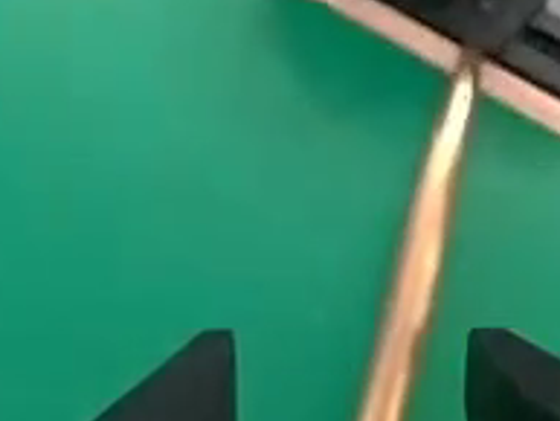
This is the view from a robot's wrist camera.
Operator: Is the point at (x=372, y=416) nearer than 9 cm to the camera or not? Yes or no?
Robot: No
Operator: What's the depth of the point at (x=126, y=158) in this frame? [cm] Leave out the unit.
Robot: 20.0
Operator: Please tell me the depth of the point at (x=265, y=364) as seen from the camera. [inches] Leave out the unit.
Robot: 6.9
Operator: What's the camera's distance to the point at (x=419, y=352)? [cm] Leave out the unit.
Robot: 17.8
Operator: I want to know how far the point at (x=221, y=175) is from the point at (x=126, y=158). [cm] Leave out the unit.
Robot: 2.1
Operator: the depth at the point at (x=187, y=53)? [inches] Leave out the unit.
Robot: 8.4
